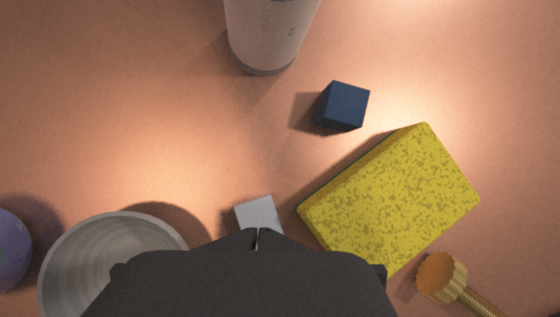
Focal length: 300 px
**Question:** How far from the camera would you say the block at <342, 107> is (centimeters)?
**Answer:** approx. 21.9 cm

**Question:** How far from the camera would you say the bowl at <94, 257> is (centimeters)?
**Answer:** approx. 21.8 cm

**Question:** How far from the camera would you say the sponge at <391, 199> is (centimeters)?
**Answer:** approx. 21.3 cm

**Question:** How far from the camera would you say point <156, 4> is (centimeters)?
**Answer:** approx. 23.9 cm

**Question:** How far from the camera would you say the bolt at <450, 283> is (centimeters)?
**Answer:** approx. 21.8 cm

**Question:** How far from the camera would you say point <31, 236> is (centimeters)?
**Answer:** approx. 22.2 cm

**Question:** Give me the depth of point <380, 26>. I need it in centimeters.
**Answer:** approx. 26.0 cm

